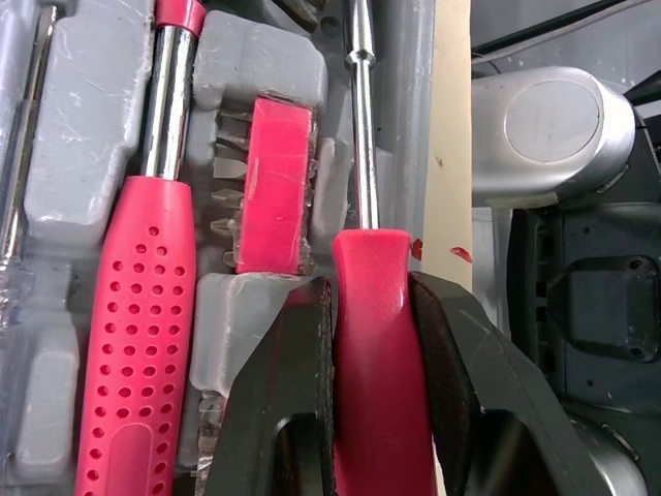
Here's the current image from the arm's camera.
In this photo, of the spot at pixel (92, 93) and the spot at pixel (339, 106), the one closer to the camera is the spot at pixel (92, 93).
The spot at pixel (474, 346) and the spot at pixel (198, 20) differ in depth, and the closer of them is the spot at pixel (474, 346).
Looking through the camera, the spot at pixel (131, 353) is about 3.4in away.
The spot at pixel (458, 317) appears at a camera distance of 2.9in.
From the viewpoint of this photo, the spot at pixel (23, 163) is 3.3in away.
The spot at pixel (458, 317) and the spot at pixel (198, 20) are 3.6in apart.
